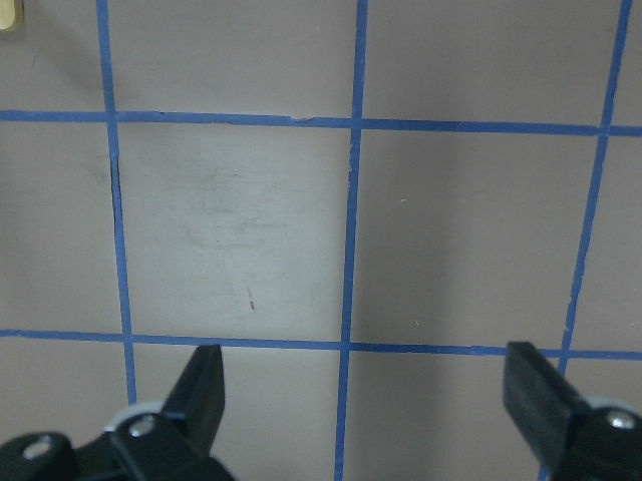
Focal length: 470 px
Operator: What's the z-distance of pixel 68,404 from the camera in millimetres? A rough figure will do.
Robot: 540
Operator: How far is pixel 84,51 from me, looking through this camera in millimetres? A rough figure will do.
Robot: 442
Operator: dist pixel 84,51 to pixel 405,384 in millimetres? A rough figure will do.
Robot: 472
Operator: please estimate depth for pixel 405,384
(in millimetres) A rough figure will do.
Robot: 525
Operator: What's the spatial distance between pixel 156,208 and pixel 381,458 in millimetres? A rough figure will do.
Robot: 380
